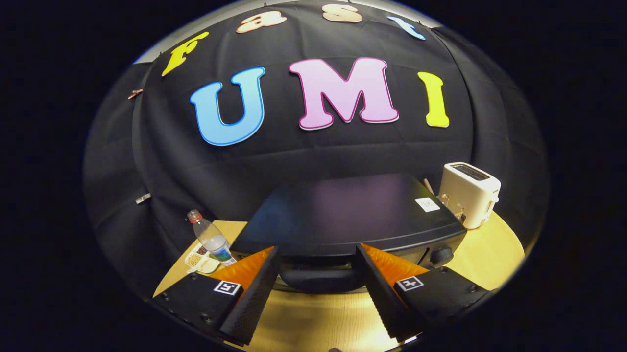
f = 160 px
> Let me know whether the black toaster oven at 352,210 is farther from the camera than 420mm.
No.
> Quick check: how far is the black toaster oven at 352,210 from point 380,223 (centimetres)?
5.7cm.
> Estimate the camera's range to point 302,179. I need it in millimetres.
590mm.
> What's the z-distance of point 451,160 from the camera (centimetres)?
53.8cm.
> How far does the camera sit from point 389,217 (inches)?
8.3in.
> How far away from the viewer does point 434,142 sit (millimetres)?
512mm.
